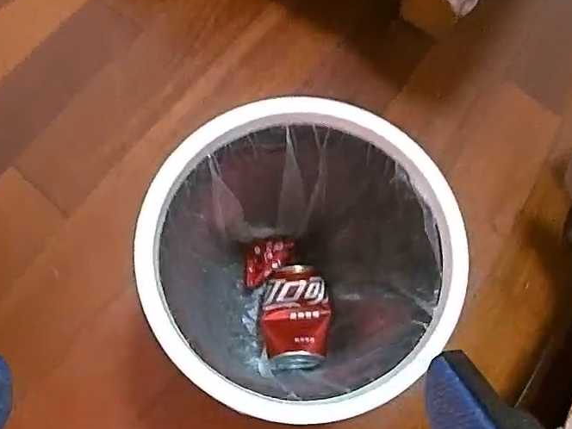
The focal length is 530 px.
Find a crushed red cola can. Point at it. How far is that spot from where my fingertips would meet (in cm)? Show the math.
Where the fingertips would meet: pixel (215, 340), depth ≈ 13.1 cm
Crushed red cola can: pixel (295, 308), depth ≈ 55.6 cm
Ahead = object depth − fingertip depth = 55.6 − 13.1 = 42.5 cm
Right of the fingertips ≈ 8.5 cm
Down from the fingertips ≈ 7.9 cm
Total distance = √(ahead² + right² + down²) = √(42.5² + 8.5² + 7.9²) = 44.1 cm
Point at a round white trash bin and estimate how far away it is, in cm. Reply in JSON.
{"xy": [328, 176], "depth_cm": 46.4}
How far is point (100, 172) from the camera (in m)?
0.672
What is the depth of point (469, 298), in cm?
60.4
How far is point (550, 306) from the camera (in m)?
0.594
